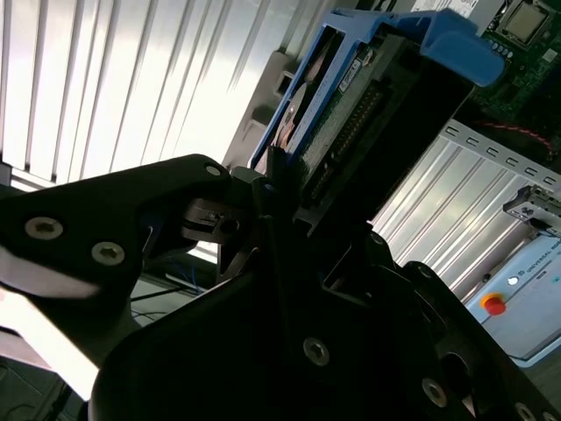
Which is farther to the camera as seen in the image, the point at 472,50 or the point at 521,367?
the point at 521,367

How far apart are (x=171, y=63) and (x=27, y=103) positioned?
0.700 feet

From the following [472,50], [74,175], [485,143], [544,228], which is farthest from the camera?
[74,175]

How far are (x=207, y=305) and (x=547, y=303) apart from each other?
0.704m

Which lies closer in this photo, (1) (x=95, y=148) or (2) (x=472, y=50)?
(2) (x=472, y=50)

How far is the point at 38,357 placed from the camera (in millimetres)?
79

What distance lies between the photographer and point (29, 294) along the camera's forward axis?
0.067m

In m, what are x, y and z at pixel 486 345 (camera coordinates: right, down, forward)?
(0.059, 0.039, 0.098)

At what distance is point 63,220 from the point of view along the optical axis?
7.2 cm

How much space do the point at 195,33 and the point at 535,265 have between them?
0.590 metres

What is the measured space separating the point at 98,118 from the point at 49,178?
0.139m

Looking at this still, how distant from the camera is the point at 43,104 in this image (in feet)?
1.537

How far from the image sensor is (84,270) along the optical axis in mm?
65

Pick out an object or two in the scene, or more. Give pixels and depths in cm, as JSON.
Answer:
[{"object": "disk", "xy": [351, 84], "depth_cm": 12.0}]

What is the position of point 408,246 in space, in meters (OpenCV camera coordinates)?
(0.211, 0.063, 0.568)

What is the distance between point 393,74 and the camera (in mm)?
100

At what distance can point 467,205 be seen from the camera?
526 millimetres

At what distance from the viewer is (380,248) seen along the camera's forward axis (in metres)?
0.122
